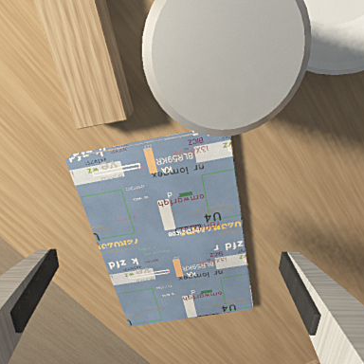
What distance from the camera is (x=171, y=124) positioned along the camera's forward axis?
9.70 inches

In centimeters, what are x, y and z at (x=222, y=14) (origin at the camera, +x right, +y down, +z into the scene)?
(1.5, -6.0, 10.7)

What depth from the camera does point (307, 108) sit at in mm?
242

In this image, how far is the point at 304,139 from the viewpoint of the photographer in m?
0.253

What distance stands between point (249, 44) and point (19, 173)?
0.766 ft

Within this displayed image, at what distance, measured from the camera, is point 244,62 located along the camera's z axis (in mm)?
113

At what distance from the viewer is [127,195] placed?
0.856ft

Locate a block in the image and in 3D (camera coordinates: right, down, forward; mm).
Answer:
(86,60), at (-63, -80, 194)

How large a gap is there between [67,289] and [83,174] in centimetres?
14.7

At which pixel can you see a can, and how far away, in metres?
(226, 60), 0.113 metres

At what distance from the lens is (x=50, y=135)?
24.9cm

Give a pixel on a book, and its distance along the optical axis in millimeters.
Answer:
(168,225), 274 millimeters

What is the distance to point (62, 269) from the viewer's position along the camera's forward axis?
310mm

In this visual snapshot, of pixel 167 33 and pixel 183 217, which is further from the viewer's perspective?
pixel 183 217

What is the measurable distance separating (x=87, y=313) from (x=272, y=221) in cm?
123.7

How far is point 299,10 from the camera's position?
106 mm

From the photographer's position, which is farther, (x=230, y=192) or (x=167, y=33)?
(x=230, y=192)

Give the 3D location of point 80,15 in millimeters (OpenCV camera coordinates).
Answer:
(-63, -104, 183)

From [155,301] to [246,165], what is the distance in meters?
0.173
